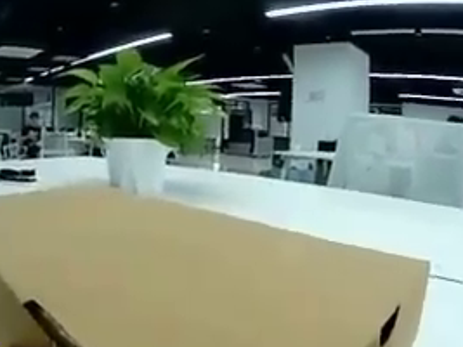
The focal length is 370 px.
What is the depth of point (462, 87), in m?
4.503
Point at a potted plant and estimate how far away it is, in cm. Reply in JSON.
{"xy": [141, 106], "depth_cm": 78.3}
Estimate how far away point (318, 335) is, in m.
0.095
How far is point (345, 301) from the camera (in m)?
0.114
